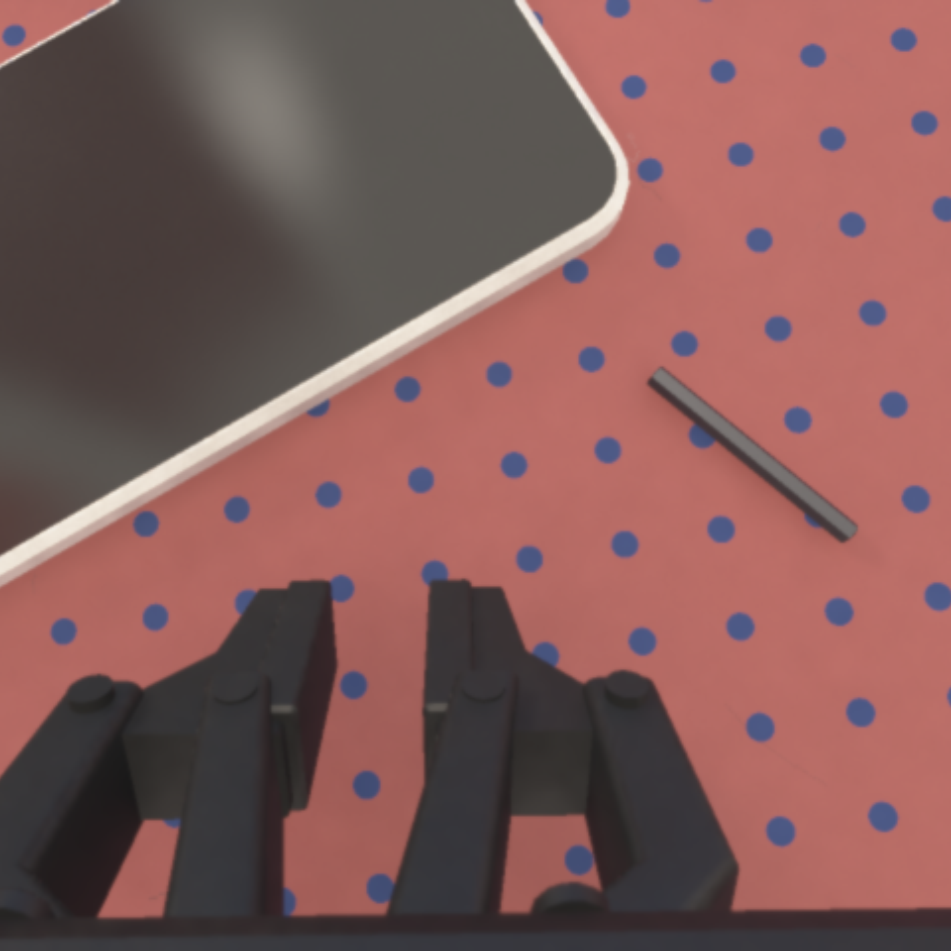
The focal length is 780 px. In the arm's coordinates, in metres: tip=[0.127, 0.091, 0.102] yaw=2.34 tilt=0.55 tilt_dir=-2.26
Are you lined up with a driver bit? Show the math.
Driver bit: at (753, 456)
Spot straight below the gripper: (396, 618)
Offset right in the image ≈ 0.054 m
Offset up in the image ≈ 0.024 m
Image right, in the arm's axes = (cos(yaw), sin(yaw)) = (cos(2.34), sin(2.34)) = (-0.696, 0.718)
Image up, in the arm's axes = (-sin(yaw), cos(yaw)) = (-0.718, -0.696)
Move = offset right × image right + offset up × image up = 0.054 × (-0.696, 0.718) + 0.024 × (-0.718, -0.696) = (-0.055, 0.022) m
Target = tip + move = (0.127, 0.091) + (-0.055, 0.022) = (0.072, 0.113) m
Length of the move = √((-0.055)² + 0.022²) = 0.059 m
Lined up (within 0.02 m)? 0.059 ≥ 0.02, so no
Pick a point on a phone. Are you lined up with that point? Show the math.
Phone: at (167, 264)
Spot straight below the gripper: (396, 618)
Offset right in the image ≈ -0.036 m
Offset up in the image ≈ 0.055 m
Image right, in the arm's axes = (cos(yaw), sin(yaw)) = (cos(2.34), sin(2.34)) = (-0.696, 0.718)
Image up, in the arm's axes = (-sin(yaw), cos(yaw)) = (-0.718, -0.696)
Move = offset right × image right + offset up × image up = -0.036 × (-0.696, 0.718) + 0.055 × (-0.718, -0.696) = (-0.014, -0.064) m
Target = tip + move = (0.127, 0.091) + (-0.014, -0.064) = (0.113, 0.027) m
Length of the move = √((-0.014)² + (-0.064)²) = 0.066 m
Lined up (within 0.02 m)? 0.066 ≥ 0.02, so no
